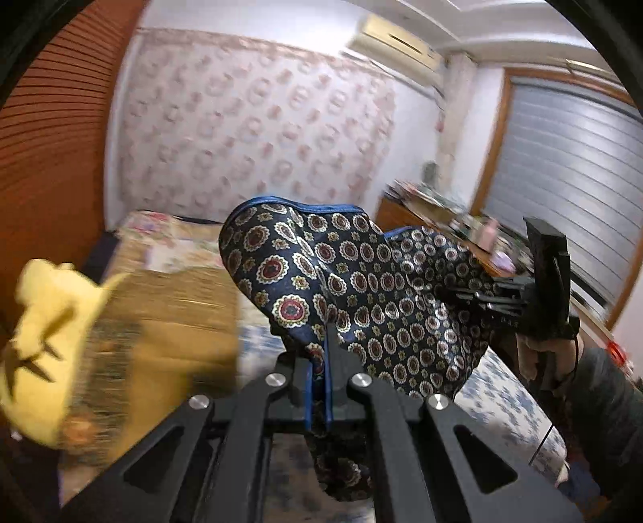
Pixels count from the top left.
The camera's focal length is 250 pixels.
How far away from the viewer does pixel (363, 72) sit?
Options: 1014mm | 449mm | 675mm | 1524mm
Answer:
1524mm
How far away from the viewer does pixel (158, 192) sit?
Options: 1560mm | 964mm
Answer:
1560mm
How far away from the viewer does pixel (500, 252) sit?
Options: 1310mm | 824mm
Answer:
1310mm
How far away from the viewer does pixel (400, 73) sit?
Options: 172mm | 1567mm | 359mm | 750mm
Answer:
1567mm
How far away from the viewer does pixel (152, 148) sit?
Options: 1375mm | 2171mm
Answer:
1375mm
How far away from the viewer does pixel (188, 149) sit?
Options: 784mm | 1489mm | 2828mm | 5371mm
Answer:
1489mm
